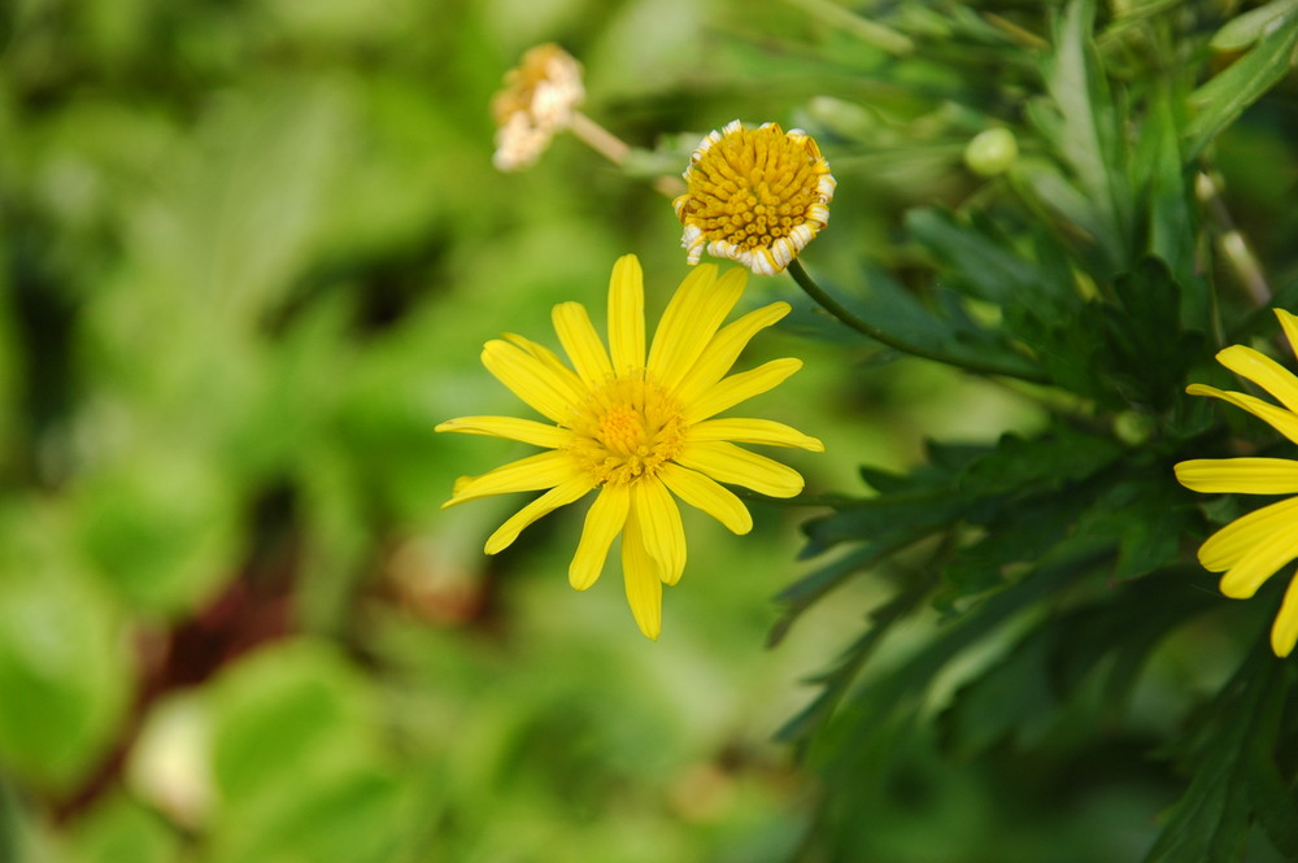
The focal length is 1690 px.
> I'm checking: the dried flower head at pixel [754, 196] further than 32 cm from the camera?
No.
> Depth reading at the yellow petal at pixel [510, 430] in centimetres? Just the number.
23.3
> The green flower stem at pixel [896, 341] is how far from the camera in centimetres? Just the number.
21.9
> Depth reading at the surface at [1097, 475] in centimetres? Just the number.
24.3
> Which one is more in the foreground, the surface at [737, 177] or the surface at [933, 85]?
surface at [737, 177]
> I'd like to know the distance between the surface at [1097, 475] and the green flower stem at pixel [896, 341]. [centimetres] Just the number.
4.4
